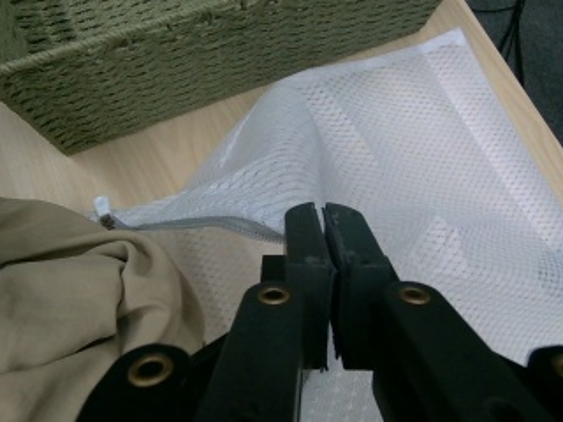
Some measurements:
point column 350, row 322 camera distance: 8.0 centimeters
closest to lens, point column 329, row 291 or point column 438, row 21: point column 329, row 291
point column 299, row 30 observed depth: 30.8 centimeters
d(point column 438, row 21, point column 438, row 319): 43.6 centimeters
depth of point column 182, row 65: 28.2 centimeters
point column 438, row 319-point column 438, row 51 closer to camera: point column 438, row 319
straight-line distance point column 350, row 322 to point column 299, row 30: 28.4 centimeters
